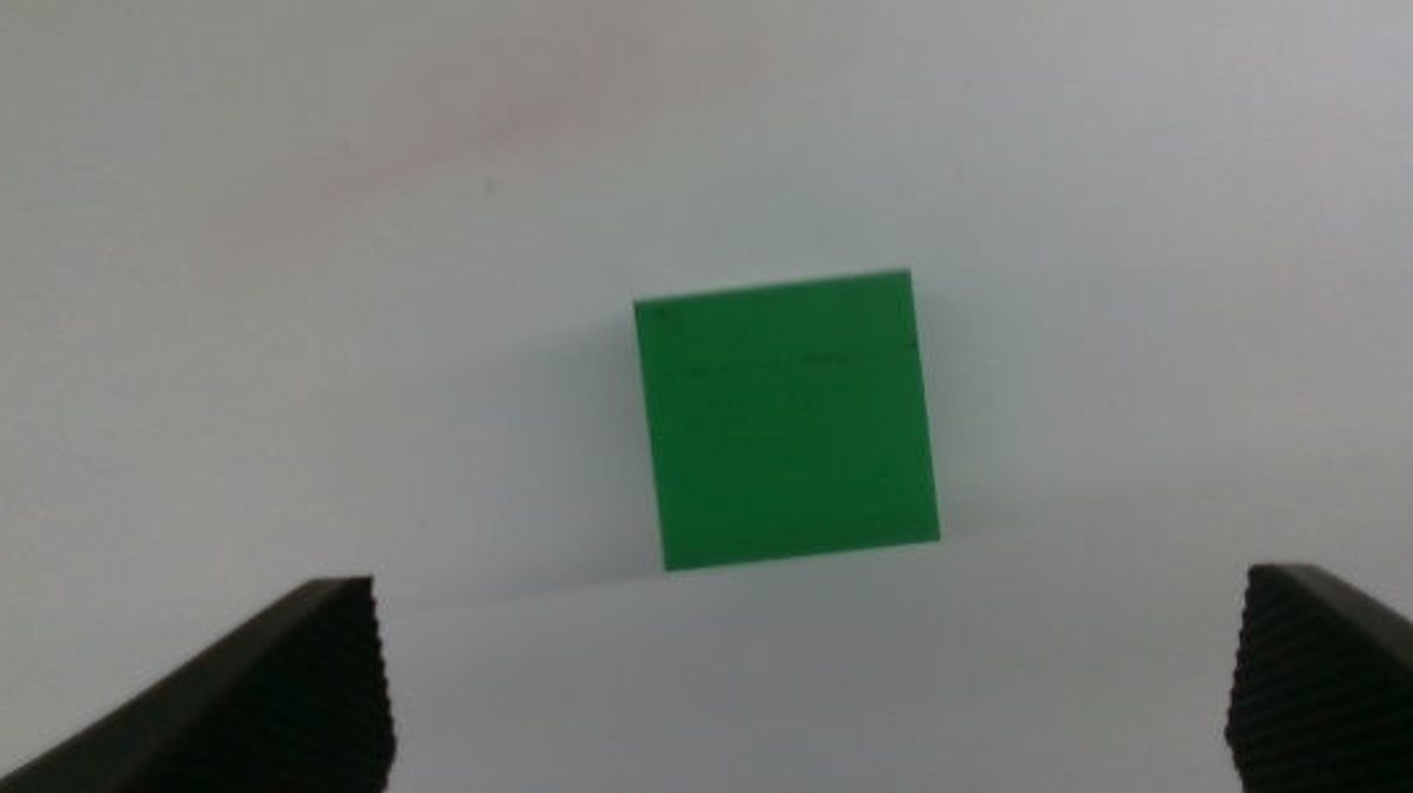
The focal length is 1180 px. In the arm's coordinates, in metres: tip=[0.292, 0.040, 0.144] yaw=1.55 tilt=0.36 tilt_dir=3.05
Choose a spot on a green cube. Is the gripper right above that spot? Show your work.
Green cube: at (778, 363)
Spot straight below the gripper: (788, 530)
Error right in the picture ~ -0.002 m
Error up in the picture ~ 0.030 m
Picture right, in the arm's axes = (cos(yaw), sin(yaw)) = (cos(1.55), sin(1.55)) = (0.021, 1.000)
Picture up, in the arm's axes = (-sin(yaw), cos(yaw)) = (-1.000, 0.021)
Move = error right * picture right + error up * picture up = -0.002 * (0.021, 1.000) + 0.030 * (-1.000, 0.021) = (-0.030, -0.001) m
Goal = tip + move = (0.292, 0.040) + (-0.030, -0.001) = (0.262, 0.039) m
Length of the move = sqrt((-0.030)**2 + (-0.001)**2) = 0.030 m
Lined up (within 0.02 m)? 0.030 >= 0.02, so no
